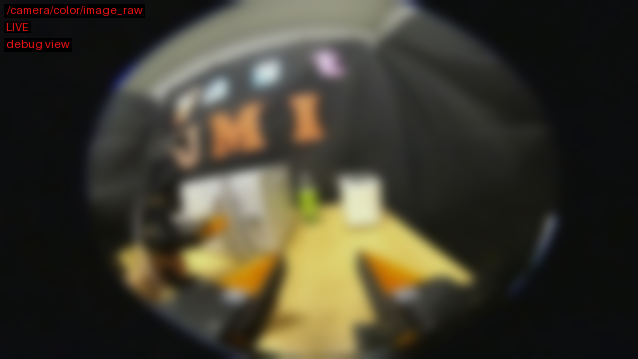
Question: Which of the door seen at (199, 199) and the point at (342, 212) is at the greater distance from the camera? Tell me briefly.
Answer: The point at (342, 212) is farther.

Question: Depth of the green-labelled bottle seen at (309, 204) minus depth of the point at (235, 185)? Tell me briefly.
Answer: by 215 millimeters

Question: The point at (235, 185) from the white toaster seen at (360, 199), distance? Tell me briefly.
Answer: That's roughly 342 millimeters.

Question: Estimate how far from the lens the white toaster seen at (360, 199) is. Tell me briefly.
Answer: I'd estimate 454 millimeters.

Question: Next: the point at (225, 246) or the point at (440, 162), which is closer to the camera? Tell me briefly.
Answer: The point at (225, 246), by the look of it.

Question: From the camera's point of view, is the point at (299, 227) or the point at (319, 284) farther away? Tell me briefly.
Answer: The point at (299, 227), it's more distant.

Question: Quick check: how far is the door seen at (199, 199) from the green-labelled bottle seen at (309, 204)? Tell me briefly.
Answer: Looks like 363 millimeters.

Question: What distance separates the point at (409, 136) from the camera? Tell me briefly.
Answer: Approximately 723 millimeters.

